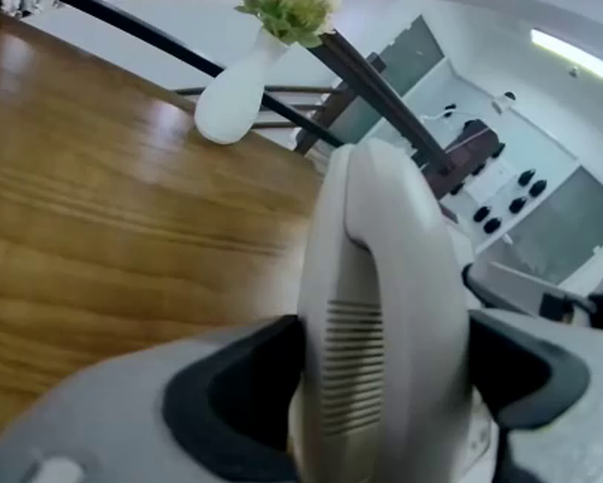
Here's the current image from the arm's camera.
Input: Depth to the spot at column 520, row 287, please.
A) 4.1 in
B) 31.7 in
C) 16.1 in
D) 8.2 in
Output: A)
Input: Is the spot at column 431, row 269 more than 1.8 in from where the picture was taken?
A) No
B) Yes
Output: B)
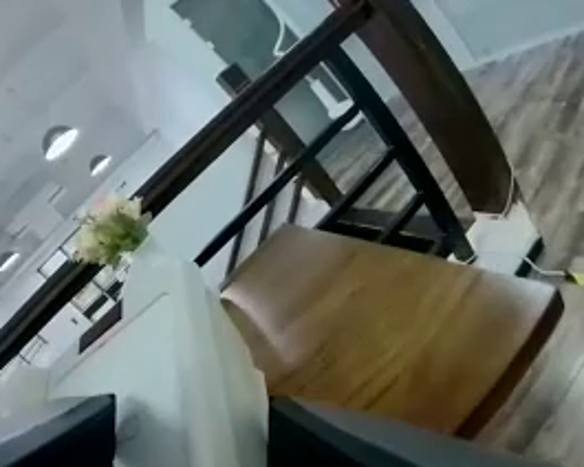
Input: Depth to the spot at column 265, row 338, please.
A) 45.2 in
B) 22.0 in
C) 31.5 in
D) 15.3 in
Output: B)
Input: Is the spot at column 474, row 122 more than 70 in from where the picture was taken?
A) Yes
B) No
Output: B)
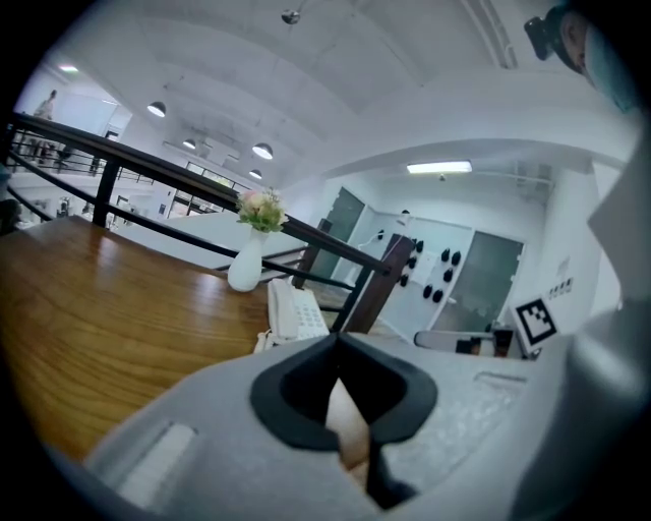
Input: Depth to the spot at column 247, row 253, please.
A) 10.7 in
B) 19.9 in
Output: B)
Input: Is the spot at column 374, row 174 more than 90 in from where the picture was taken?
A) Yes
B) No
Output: A)
